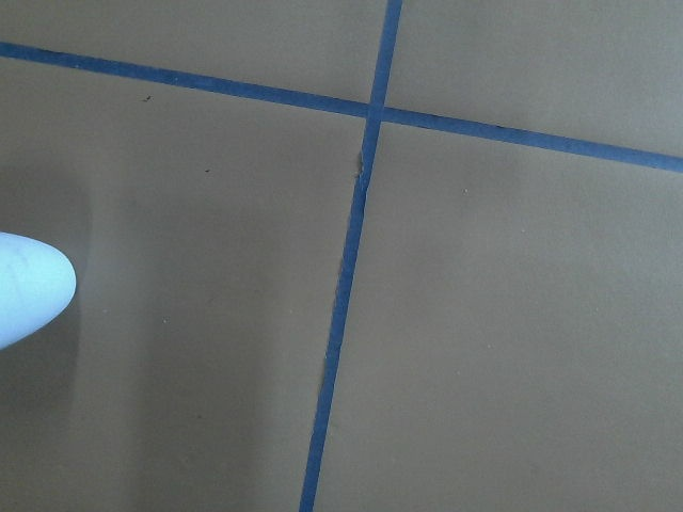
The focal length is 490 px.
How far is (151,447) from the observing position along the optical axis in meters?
0.36

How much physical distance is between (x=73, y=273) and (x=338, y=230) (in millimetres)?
191

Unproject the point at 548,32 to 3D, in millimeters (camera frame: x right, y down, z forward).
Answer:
(144, -156, 345)

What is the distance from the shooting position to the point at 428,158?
34.9 centimetres

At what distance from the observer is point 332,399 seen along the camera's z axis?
359mm

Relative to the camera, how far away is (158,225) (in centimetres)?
35.1

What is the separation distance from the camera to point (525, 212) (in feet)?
1.15

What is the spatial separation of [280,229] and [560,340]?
0.22m

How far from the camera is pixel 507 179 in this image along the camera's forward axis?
35.0 cm

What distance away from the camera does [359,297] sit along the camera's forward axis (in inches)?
13.96

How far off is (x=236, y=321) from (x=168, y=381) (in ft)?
0.22

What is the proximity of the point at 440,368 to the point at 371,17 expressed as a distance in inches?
9.98

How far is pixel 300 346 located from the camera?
0.36 meters

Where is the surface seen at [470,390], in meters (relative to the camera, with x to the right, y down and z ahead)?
(0.092, 0.099, 0.359)

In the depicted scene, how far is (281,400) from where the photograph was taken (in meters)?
0.36

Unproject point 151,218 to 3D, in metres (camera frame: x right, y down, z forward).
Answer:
(-0.136, -0.026, 0.351)

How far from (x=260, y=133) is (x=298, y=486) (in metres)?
0.26

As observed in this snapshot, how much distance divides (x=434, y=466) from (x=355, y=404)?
0.07 m
